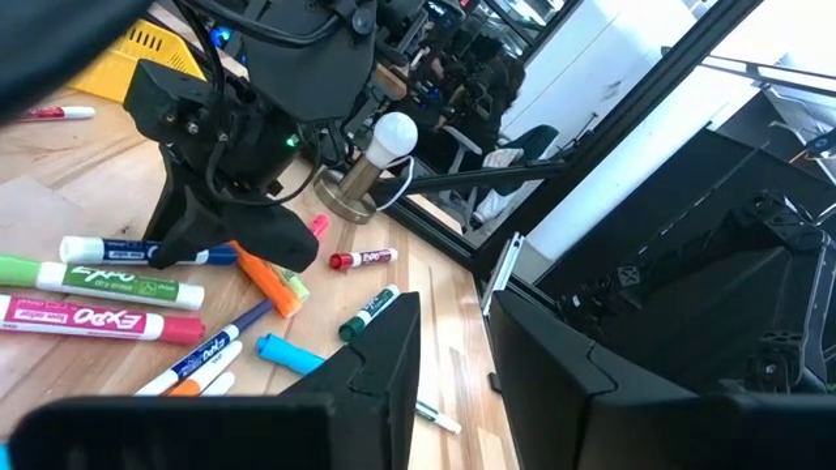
### In this wrist-cam shot, is the orange marker seen at x=259, y=272 on the left or the right side of the fingers?
The orange marker seen at x=259, y=272? left.

### In this wrist-cam shot, is the pink marker seen at x=35, y=315 on the left or the right side of the fingers?
The pink marker seen at x=35, y=315? left.

### In this wrist-cam shot, is the blue-and-white marker seen at x=85, y=250 on the left or the right side of the fingers?
The blue-and-white marker seen at x=85, y=250? left.

### Up-down offset from the TCP line to the pink marker seen at x=35, y=315, per the wrist camera? No need to be exact.
You need 0.06 metres down.

